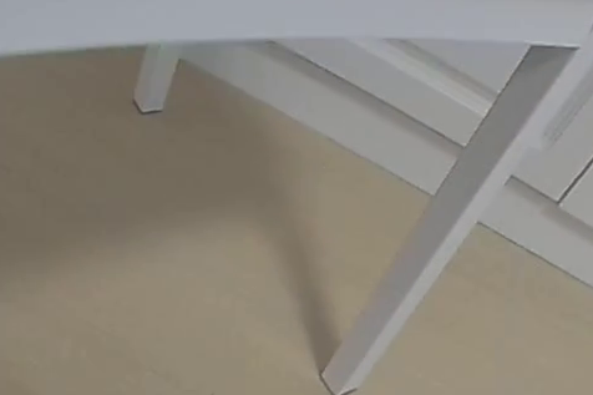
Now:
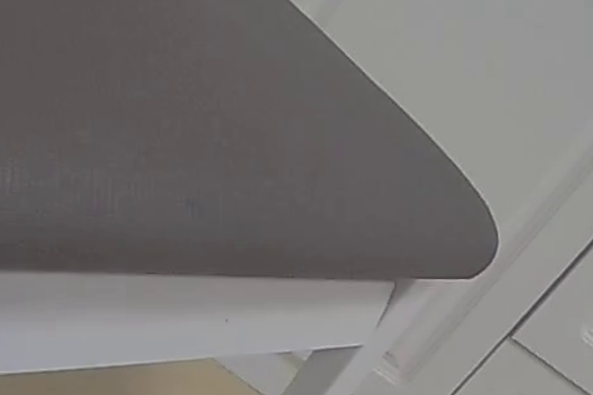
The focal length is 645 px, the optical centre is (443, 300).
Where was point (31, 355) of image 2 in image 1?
[309, 17]
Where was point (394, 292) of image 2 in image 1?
out of view
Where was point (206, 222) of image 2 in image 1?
out of view
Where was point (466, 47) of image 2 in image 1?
out of view
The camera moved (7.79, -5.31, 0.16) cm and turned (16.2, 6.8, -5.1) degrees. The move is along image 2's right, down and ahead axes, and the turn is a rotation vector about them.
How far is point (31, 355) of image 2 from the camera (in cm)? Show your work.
In image 1: (309, 17)
Lens distortion: too large to triangulate
Estimated depth ≈ 18.9 cm
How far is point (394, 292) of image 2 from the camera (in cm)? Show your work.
In image 1: out of view, so can't triangulate
Estimated depth ≈ 32.5 cm
